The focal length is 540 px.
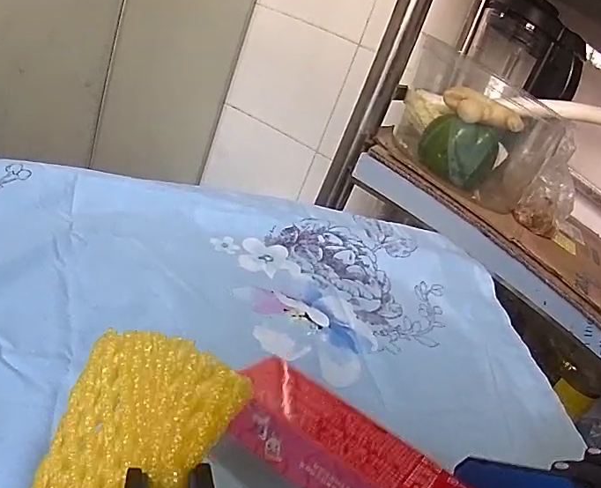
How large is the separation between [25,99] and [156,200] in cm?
49.1

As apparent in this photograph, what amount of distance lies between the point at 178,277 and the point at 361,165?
1.235 feet

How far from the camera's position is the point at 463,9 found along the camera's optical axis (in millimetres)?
901

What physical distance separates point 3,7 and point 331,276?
580 mm

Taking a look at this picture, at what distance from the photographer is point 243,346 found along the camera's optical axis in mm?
319

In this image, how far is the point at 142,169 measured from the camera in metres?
1.095

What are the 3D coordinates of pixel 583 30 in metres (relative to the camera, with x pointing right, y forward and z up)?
(0.511, 0.812, 0.388)

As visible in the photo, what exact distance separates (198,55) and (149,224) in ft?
2.520

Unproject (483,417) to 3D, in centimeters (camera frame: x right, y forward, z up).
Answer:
(13.5, 36.0, -11.5)

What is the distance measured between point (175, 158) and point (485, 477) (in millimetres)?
1064

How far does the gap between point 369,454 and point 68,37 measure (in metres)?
0.774

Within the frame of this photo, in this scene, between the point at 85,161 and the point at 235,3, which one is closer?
the point at 85,161

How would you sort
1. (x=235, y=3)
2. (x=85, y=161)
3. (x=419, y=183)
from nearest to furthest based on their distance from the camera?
(x=419, y=183)
(x=85, y=161)
(x=235, y=3)

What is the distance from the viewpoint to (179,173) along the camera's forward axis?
1.223 m

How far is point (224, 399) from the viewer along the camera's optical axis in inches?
4.86

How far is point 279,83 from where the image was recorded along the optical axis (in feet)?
3.768

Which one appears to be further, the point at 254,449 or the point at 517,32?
the point at 517,32

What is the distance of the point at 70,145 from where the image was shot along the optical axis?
879 millimetres

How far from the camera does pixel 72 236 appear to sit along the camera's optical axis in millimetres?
339

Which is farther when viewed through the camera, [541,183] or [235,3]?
[235,3]

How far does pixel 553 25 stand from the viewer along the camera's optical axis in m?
0.715

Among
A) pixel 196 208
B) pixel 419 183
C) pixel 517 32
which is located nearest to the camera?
pixel 196 208

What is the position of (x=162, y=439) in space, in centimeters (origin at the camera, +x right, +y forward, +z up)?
(-3.0, 11.1, -4.3)
